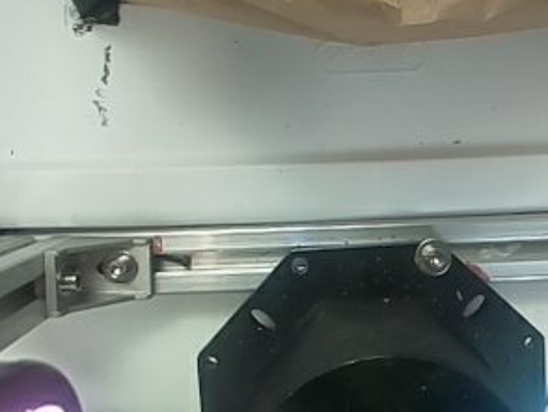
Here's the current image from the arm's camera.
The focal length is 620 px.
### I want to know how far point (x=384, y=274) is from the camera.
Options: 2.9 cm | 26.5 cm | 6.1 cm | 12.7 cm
26.5 cm

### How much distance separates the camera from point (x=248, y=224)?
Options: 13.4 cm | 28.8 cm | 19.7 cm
28.8 cm

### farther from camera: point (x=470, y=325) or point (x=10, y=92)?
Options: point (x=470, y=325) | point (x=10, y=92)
point (x=10, y=92)

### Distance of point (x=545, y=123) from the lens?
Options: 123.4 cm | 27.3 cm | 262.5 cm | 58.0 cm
27.3 cm

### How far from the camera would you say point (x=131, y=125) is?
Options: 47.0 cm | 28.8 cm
28.8 cm

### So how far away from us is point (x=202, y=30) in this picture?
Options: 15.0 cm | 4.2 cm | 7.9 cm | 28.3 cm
28.3 cm

